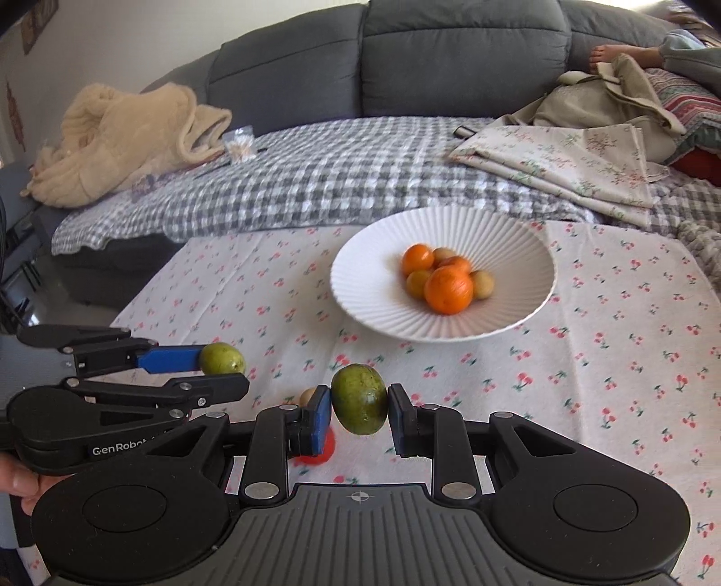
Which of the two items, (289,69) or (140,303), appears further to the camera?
(289,69)

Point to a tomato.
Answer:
(326, 452)

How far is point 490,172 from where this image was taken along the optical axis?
0.418m

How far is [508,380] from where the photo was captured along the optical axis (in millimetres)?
241

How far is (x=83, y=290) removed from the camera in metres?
1.069

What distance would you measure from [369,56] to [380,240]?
0.759m

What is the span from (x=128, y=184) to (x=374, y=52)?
948mm

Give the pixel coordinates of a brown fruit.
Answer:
[308, 397]

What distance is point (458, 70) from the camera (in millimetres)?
661

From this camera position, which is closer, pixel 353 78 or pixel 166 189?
pixel 166 189

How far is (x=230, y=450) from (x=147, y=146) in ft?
4.115

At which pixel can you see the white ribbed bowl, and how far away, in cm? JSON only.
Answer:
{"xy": [379, 289], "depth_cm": 32.4}

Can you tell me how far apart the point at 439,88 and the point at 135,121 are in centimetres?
101.6

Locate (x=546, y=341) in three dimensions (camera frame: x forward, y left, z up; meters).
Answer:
(0.259, -0.160, -0.026)

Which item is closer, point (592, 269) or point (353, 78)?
point (592, 269)

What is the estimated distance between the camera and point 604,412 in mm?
196

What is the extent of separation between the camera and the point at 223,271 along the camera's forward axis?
1.477ft

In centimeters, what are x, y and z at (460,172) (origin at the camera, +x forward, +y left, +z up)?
(42.9, -13.9, 19.4)

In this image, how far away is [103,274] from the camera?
0.864 metres

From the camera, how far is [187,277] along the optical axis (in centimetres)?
46.4

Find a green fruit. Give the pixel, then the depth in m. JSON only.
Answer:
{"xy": [359, 399], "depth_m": 0.129}
